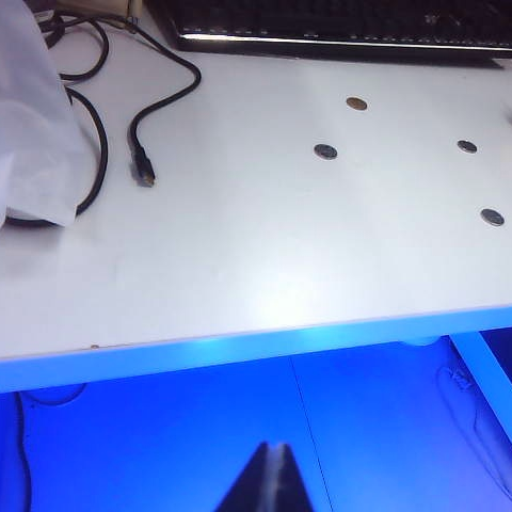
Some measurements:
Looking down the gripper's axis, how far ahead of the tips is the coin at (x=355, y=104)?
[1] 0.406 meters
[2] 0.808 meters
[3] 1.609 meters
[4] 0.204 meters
[1] 0.406 meters
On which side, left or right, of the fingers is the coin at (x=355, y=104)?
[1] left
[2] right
[2] right
